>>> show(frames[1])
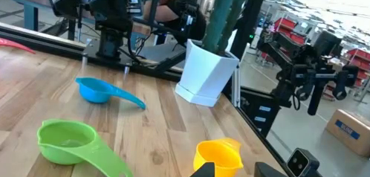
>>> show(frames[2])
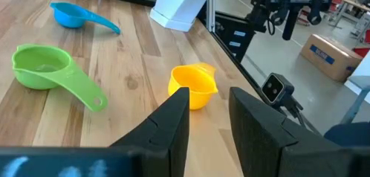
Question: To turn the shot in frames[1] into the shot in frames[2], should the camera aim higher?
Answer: no

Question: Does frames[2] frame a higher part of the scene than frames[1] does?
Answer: no

